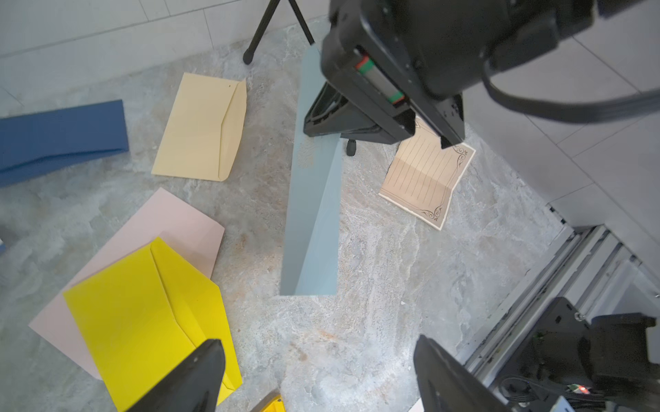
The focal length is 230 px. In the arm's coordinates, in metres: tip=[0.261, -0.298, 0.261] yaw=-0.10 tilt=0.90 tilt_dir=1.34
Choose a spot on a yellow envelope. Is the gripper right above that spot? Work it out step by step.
Yellow envelope: at (143, 304)
Where the gripper would land: (293, 333)
Error right in the picture ~ -0.197 m
Error up in the picture ~ 0.034 m
Picture right, in the arm's axes = (cos(yaw), sin(yaw)) = (cos(-0.10), sin(-0.10)) = (0.995, -0.100)
Picture up, in the arm's axes = (-sin(yaw), cos(yaw)) = (0.100, 0.995)
Move = error right * picture right + error up * picture up = -0.197 * (0.995, -0.100) + 0.034 * (0.100, 0.995) = (-0.193, 0.054) m
Target = tip + move = (0.261, -0.298) + (-0.193, 0.054) = (0.068, -0.244) m
Distance to move = sqrt((-0.193)**2 + 0.054**2) = 0.200 m
Lined up (within 0.02 m)? 0.200 >= 0.02, so no
